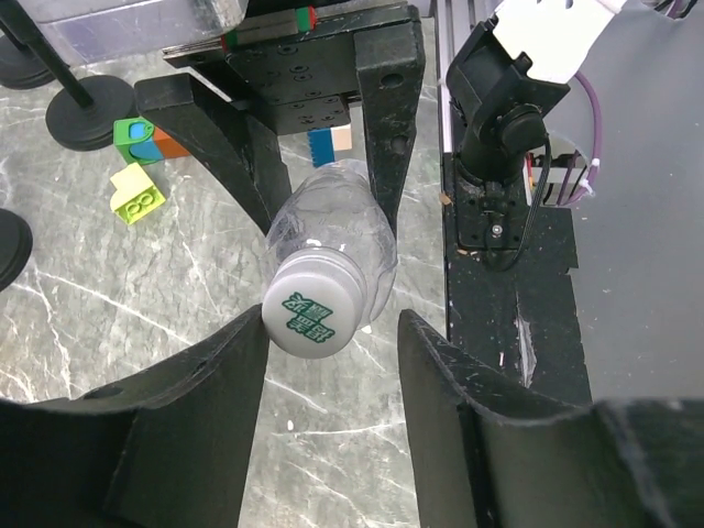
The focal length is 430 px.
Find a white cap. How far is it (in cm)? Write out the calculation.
Location: (316, 294)
Edges: (289, 352), (341, 253)
Size in pixels = √((341 − 289)² + (352 − 253)²) = 112 px
Real size ≈ 3.5 cm
Distance from the camera = focal length × real size ÷ size in pixels = 430 × 3.5 ÷ 112 = 13.4 cm
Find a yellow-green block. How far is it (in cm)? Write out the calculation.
Location: (138, 197)
Edges: (117, 174), (145, 214)
Size in pixels = √((145 − 117)² + (214 − 174)²) = 49 px
Real size ≈ 4.9 cm
Distance from the camera = focal length × real size ÷ size in pixels = 430 × 4.9 ÷ 49 = 43.0 cm
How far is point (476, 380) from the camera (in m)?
0.086
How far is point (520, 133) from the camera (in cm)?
34.1
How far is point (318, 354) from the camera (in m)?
0.135
